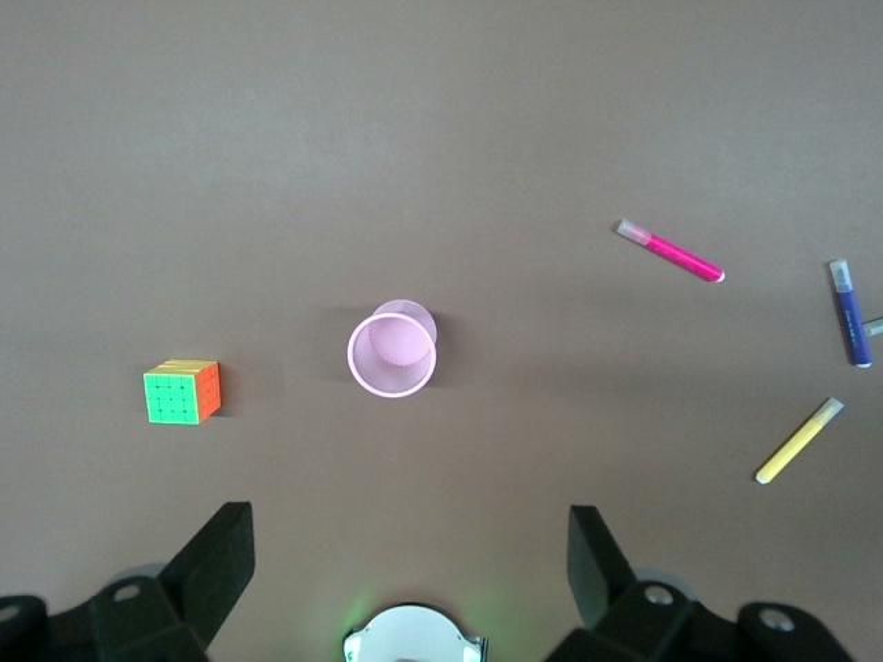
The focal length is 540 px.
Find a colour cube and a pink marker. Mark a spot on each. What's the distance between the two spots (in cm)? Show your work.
Colour cube: pixel (182, 389), depth ≈ 60.6 cm
Pink marker: pixel (627, 228), depth ≈ 59.9 cm
Difference in the image plane ≈ 53.5 cm
Depth difference = 60.6 − 59.9 = 0.7 cm
Distance = √(difference in the image plane² + depth difference²) = √(53.5² + 0.7²) = 53.5 cm
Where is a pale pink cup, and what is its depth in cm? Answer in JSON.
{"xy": [391, 352], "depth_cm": 63.9}
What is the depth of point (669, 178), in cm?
58.8
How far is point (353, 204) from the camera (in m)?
0.608
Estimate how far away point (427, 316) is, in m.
0.623
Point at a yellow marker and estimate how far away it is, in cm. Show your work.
Position in the image: (810, 428)
Edges: (757, 481), (837, 401)
Size in pixels = √((837 − 757)² + (481 − 401)²) = 113 px
Actual size ≈ 13.3 cm
Distance from the camera = focal length × actual size / size in pixels = 540 × 13.3 / 113 = 63.6 cm
